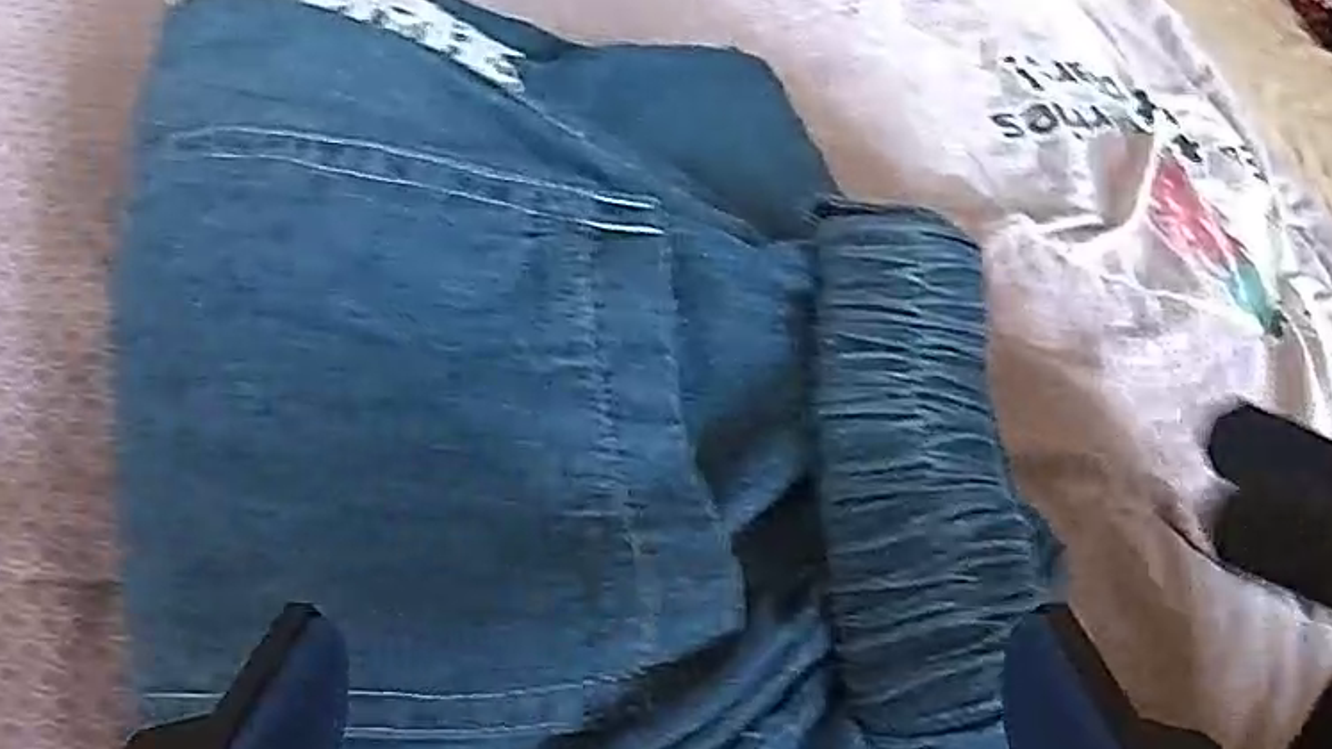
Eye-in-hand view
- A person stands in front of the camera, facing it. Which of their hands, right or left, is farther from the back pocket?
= left
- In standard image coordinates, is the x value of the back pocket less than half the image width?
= yes
